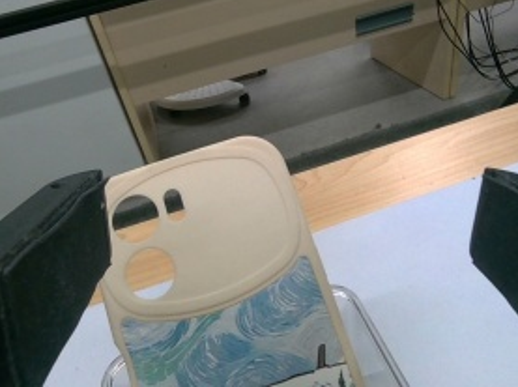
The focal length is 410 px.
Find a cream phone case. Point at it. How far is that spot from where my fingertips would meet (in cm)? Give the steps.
Where the fingertips would meet: at (280, 189), depth ≈ 11.4 cm
Cream phone case: at (240, 326), depth ≈ 15.0 cm
Ahead = object depth − fingertip depth = 15.0 − 11.4 = 3.6 cm
Right of the fingertips ≈ -1.2 cm
Down from the fingertips ≈ 5.3 cm
Total distance = √(ahead² + right² + down²) = √(3.6² + (-1.2)² + 5.3²) = 6.5 cm
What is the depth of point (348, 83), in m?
1.88
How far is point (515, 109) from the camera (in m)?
0.41
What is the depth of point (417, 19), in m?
1.41
